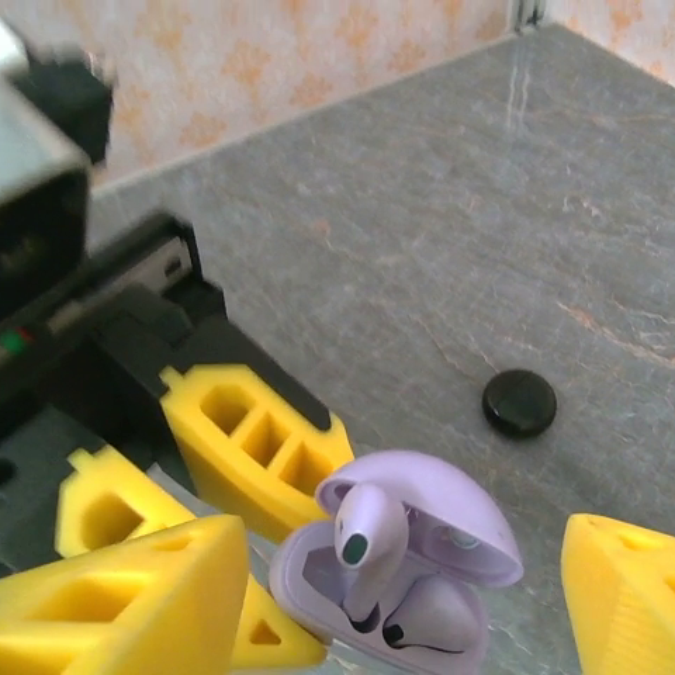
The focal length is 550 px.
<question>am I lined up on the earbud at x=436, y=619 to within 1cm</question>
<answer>no</answer>
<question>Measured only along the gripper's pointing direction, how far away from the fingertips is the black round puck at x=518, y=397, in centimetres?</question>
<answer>24.0</answer>
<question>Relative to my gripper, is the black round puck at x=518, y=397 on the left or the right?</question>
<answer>right</answer>
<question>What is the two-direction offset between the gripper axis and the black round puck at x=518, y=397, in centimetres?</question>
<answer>7.5 to the right and 12.5 down</answer>
